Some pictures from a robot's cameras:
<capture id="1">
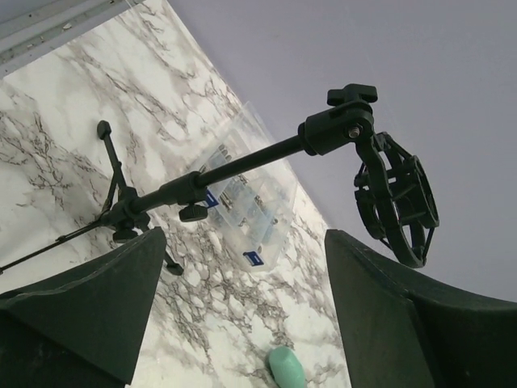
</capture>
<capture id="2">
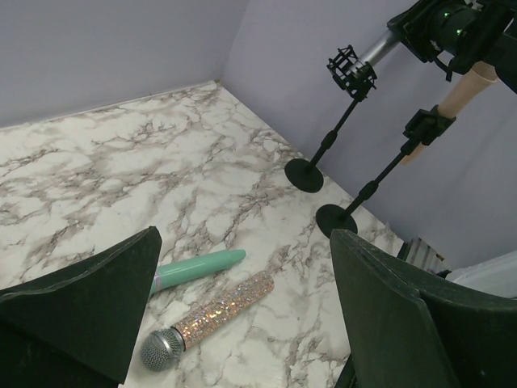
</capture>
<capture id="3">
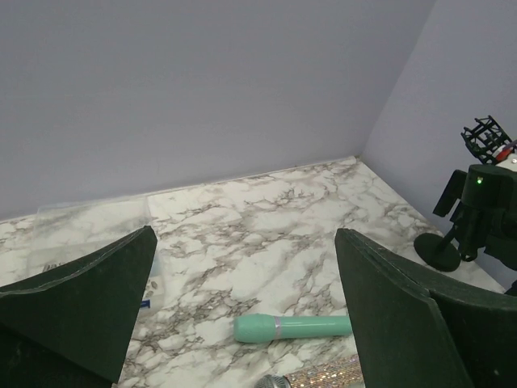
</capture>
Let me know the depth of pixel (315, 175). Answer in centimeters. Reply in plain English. 91.2 cm or so.
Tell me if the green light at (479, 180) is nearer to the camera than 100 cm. yes
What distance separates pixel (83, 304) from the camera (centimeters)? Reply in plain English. 8.7 cm from the camera.
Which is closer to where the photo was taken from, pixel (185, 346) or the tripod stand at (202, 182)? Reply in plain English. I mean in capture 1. The tripod stand at (202, 182), by the look of it.
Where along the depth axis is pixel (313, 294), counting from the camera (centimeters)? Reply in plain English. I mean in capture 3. Its depth is about 60.7 cm.
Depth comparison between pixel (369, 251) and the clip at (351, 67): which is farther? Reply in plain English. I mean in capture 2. The clip at (351, 67) sits farther back.
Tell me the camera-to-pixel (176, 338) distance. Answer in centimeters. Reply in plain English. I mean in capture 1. It's about 37.0 cm away.
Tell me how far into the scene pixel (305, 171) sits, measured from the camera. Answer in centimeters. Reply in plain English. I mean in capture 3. 91.1 cm from the camera.
